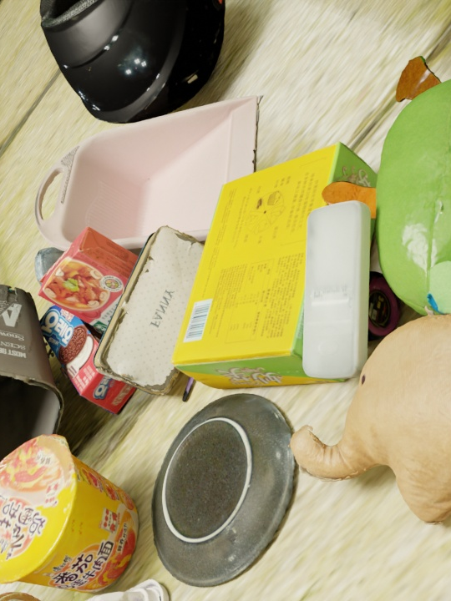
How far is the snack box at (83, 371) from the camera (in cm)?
93.6
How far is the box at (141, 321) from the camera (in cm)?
81.0
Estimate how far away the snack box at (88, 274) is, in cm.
89.2
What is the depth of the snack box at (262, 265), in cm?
71.1
